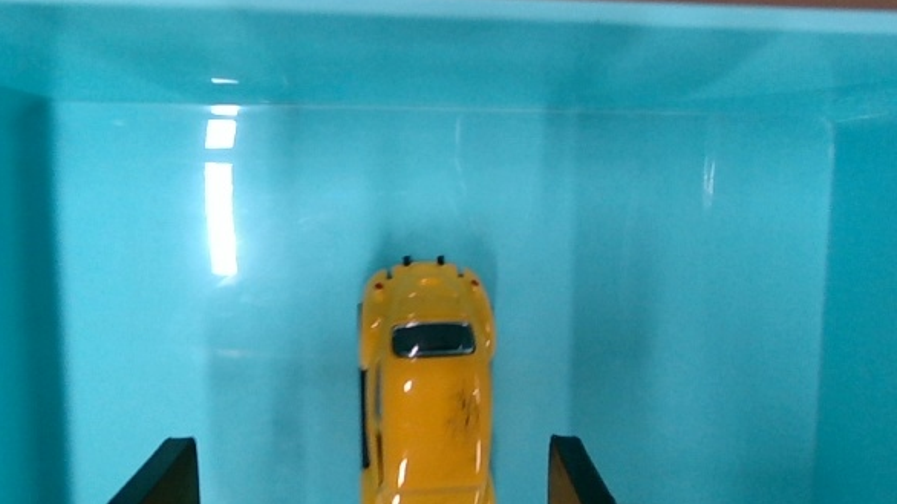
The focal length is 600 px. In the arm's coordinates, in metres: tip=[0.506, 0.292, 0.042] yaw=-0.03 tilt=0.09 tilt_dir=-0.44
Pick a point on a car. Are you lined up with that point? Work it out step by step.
Car: pixel (427, 409)
Spot straight below the gripper: (374, 433)
Error right in the picture ≈ 0.015 m
Error up in the picture ≈ 0.009 m
Picture right, in the arm's axes = (cos(yaw), sin(yaw)) = (cos(-0.03), sin(-0.03)) = (1.000, -0.030)
Picture up, in the arm's axes = (-sin(yaw), cos(yaw)) = (0.030, 1.000)
Move = error right * picture right + error up * picture up = 0.015 * (1.000, -0.030) + 0.009 * (0.030, 1.000) = (0.015, 0.009) m
Goal = tip + move = (0.506, 0.292) + (0.015, 0.009) = (0.521, 0.301) m
Distance to move = sqrt(0.015^2 + 0.009^2) = 0.017 m
Lined up (within 0.02 m)? 0.017 < 0.02, so yes
